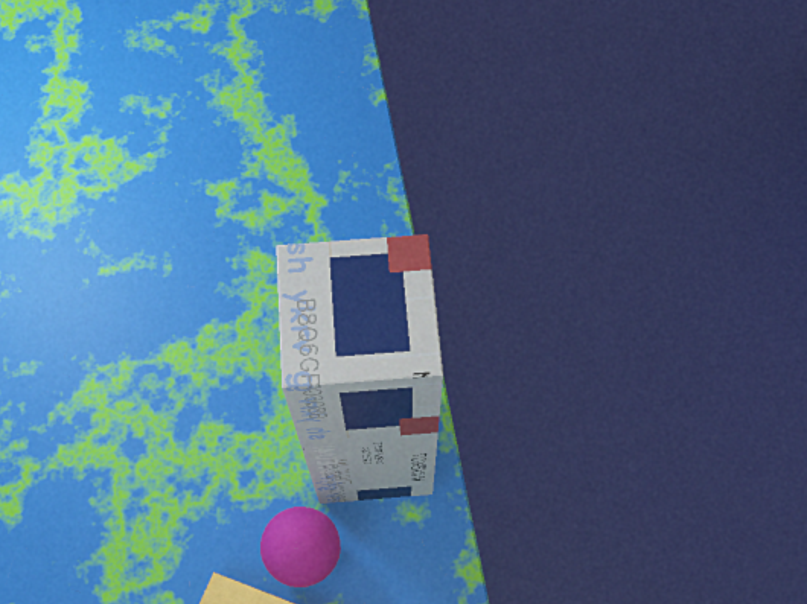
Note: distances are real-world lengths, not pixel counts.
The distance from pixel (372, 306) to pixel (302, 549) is 20.9 cm.
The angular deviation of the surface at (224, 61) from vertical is 90 degrees.
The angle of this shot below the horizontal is 63 degrees.
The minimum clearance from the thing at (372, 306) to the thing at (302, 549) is 1.2 cm.
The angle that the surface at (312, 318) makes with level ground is 0 degrees.
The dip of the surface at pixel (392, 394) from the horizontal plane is 90 degrees.
